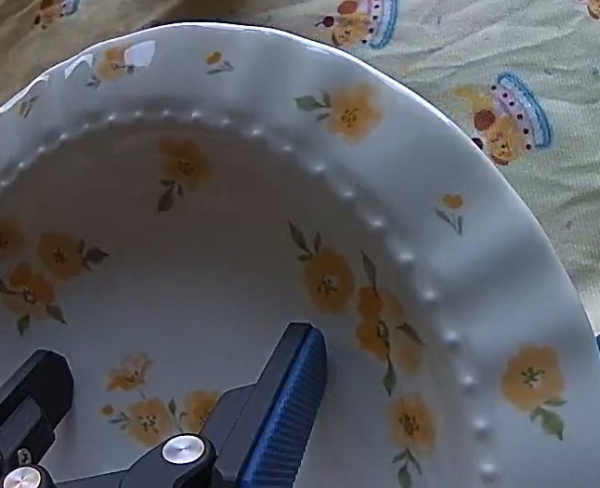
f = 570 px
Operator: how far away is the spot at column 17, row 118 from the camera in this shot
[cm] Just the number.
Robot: 14.7
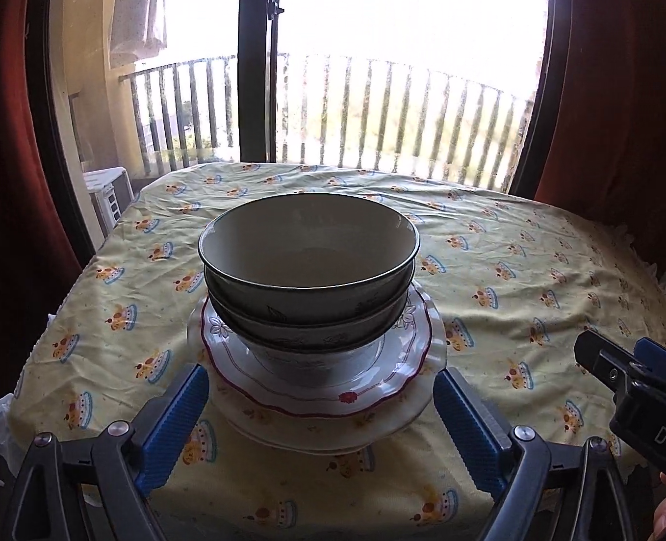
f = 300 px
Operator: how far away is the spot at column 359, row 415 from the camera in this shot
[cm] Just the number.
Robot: 17.4
